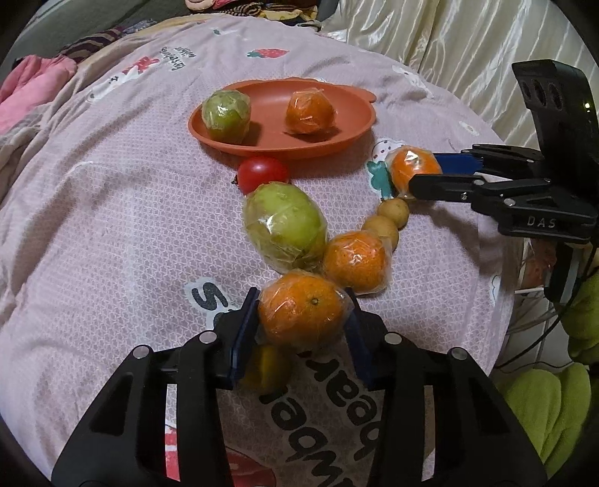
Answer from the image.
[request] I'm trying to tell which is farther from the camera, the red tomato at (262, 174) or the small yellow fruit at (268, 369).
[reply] I think the red tomato.
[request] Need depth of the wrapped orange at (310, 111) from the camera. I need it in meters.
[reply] About 0.150 m.
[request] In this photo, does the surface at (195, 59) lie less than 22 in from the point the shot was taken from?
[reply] Yep.
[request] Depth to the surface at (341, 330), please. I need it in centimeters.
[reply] The depth is 9.8 cm.
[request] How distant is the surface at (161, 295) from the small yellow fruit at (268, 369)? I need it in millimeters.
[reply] Looks like 67 mm.
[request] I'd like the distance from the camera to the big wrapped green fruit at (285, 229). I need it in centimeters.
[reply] That's 10.8 cm.
